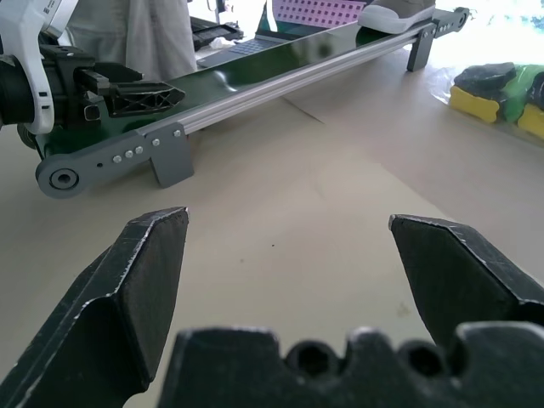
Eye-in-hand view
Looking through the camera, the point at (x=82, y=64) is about 26.9 cm away.
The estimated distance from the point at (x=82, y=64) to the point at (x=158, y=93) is 6.2 cm.
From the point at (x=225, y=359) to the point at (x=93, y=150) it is 28.7 cm.
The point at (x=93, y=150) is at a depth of 28.5 cm.
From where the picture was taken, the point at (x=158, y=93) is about 30.0 cm away.
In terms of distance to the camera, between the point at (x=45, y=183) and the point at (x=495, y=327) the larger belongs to the point at (x=45, y=183).
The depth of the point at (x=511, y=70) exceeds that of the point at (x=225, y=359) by 37.0 cm.
